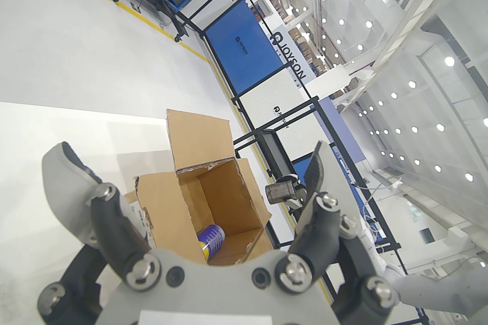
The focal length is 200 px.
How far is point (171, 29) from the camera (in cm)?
287.8
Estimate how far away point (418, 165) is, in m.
4.959
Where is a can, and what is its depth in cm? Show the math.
Pixel: (211, 238)
Edge pixels: (204, 229), (217, 249)
Span in the image = √((217 − 204)² + (249 − 229)²) = 24 px
True span ≈ 6.1 cm
Depth = focal length × true span ÷ span in the image = 200 × 6.1 ÷ 24 = 50.8 cm
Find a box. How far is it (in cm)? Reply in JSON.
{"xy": [211, 186], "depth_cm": 67.4}
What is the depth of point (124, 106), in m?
1.472
